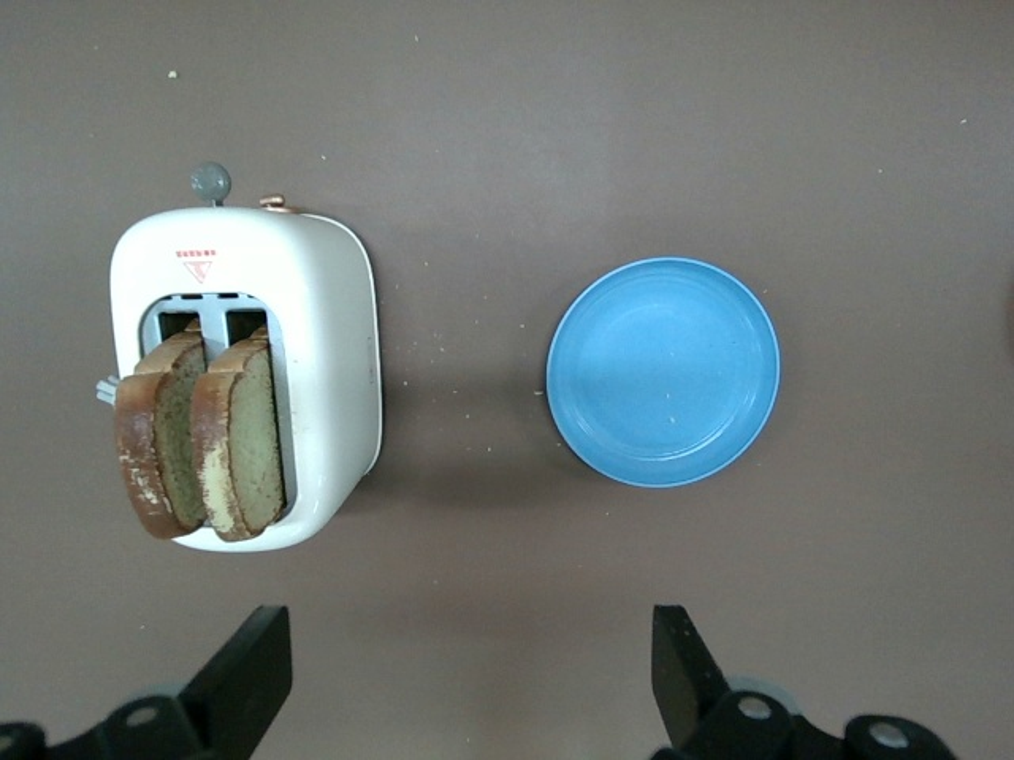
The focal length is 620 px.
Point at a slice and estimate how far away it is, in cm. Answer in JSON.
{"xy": [152, 396], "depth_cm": 31.9}
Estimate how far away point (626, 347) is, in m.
0.533
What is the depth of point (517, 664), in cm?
60.5
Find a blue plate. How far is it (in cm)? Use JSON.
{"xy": [663, 355], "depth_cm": 53.5}
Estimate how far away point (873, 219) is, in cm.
51.8
